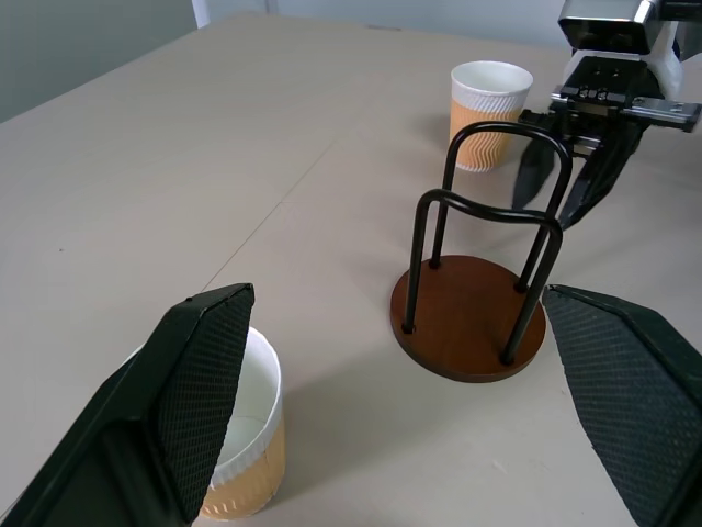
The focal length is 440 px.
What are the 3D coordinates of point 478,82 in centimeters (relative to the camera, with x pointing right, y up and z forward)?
(12.4, 17.7, 41.8)

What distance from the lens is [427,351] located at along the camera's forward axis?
264mm

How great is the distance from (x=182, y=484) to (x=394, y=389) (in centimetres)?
21.3

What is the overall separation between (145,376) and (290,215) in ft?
1.082

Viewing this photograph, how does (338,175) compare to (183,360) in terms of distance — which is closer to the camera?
(183,360)

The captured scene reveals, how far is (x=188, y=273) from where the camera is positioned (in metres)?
0.345

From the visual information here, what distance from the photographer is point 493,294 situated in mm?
294

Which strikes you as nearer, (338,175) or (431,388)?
(431,388)

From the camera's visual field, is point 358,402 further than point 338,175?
No

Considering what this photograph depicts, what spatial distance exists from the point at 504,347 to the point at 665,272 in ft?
0.510

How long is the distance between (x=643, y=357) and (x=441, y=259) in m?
0.252

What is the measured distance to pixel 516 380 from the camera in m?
0.267

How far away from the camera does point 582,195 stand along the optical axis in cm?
24.3

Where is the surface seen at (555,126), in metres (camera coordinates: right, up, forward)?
(0.131, 0.089, 0.276)

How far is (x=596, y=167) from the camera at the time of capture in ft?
0.820

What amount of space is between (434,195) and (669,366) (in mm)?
141

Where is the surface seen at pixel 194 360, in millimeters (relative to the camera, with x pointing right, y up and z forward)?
(-26, -16, 71)

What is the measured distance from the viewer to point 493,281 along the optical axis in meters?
0.302

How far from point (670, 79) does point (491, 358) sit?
7.66 inches

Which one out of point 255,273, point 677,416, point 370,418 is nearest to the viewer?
point 677,416

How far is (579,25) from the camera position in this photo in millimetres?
235

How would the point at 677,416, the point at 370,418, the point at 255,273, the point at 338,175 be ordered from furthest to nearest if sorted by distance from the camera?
1. the point at 338,175
2. the point at 255,273
3. the point at 370,418
4. the point at 677,416

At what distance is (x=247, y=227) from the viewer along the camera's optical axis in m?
0.380
